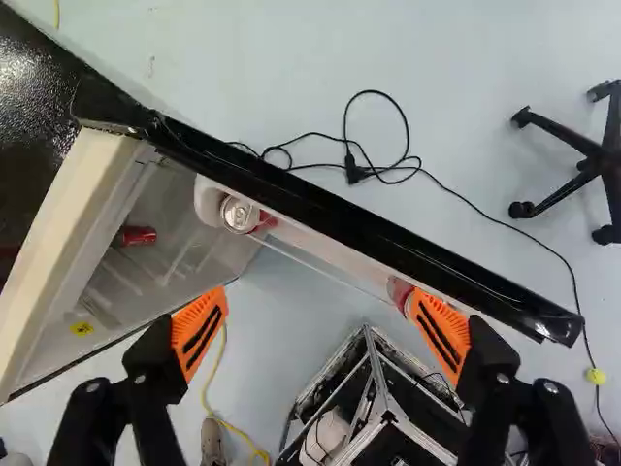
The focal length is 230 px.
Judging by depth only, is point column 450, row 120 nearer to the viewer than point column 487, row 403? No
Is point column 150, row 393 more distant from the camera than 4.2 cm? Yes
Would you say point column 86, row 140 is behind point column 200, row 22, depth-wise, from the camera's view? No
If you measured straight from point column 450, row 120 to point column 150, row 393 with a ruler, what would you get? Roughly 120.9 cm
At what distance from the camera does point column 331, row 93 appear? Roughly 98.9 cm
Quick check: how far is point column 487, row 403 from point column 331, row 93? Roughly 114.3 cm
